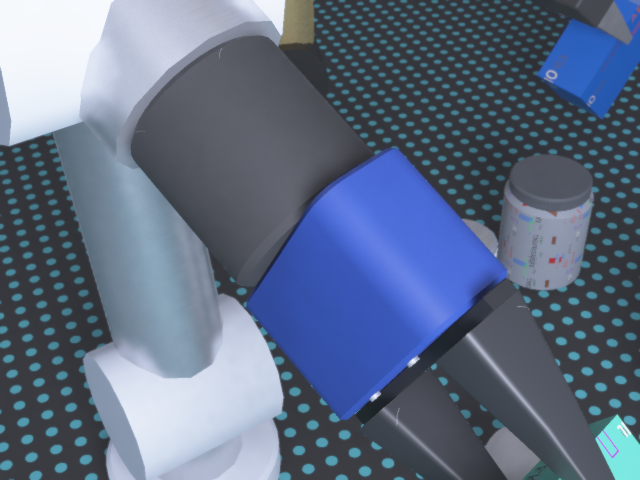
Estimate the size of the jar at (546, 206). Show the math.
Real size ≈ 13.7 cm
Endpoints: (532, 288), (556, 155)
Apparent size = sqrt((556 - 532)^2 + (288 - 155)^2) = 135 px
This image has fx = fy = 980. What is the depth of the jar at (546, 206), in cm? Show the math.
Distance from the camera = focal length * real size / apparent size = 980 * 13.7 / 135 = 99.5 cm
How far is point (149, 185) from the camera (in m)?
0.649
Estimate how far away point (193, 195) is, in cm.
36.3
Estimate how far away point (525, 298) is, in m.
1.000
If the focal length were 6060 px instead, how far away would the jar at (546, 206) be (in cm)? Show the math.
Distance from the camera = focal length * real size / apparent size = 6060 * 13.7 / 135 = 615.0 cm
